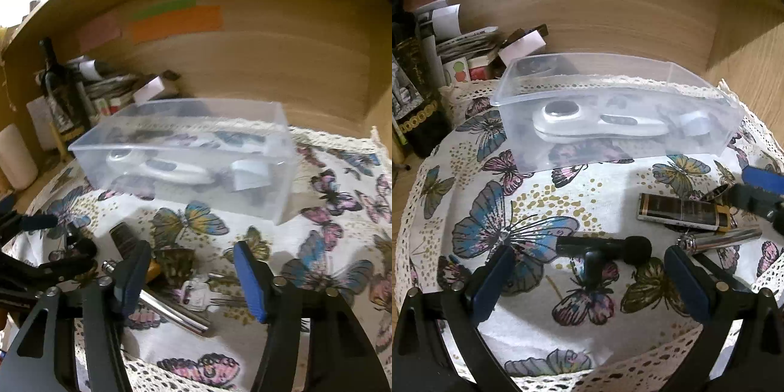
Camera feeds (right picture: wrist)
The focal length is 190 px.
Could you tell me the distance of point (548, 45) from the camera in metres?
0.262

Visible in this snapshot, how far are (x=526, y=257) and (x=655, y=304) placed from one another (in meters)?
0.091

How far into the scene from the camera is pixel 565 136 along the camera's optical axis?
0.135 meters

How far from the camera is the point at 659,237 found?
5.10 inches

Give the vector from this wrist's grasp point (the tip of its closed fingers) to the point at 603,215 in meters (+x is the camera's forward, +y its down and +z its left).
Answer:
(0.008, -0.019, -0.011)

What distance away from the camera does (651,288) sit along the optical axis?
0.349ft

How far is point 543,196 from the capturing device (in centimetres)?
14.4

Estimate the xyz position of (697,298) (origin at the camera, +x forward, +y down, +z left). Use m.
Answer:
(0.062, 0.046, -0.048)

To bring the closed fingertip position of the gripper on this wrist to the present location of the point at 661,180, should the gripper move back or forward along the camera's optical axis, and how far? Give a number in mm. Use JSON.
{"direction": "forward", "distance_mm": 33}

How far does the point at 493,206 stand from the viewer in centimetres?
13.4

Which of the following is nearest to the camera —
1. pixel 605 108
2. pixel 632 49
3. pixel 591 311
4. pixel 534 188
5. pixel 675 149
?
pixel 591 311

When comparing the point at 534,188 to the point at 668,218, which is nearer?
the point at 668,218

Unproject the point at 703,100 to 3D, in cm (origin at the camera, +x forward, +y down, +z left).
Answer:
(12.7, -8.6, -10.4)

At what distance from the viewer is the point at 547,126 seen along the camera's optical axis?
124 mm

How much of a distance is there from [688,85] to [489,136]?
0.937 ft

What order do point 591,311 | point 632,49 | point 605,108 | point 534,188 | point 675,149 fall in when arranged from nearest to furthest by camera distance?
point 591,311
point 605,108
point 534,188
point 675,149
point 632,49

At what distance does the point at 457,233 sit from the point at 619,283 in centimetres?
12.5

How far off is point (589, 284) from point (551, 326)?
1.44 inches

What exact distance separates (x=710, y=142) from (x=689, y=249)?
0.141 metres

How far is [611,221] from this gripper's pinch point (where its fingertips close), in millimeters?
23

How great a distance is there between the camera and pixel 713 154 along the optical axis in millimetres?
197

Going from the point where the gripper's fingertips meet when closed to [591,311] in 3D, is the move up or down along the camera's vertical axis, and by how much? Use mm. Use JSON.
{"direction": "down", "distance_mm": 36}

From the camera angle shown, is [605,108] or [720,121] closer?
[605,108]

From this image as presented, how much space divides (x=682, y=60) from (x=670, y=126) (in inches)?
14.36

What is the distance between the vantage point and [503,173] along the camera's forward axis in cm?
15.4

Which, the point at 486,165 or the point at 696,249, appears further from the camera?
the point at 486,165

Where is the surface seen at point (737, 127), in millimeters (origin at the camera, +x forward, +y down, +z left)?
(163, -85, -184)
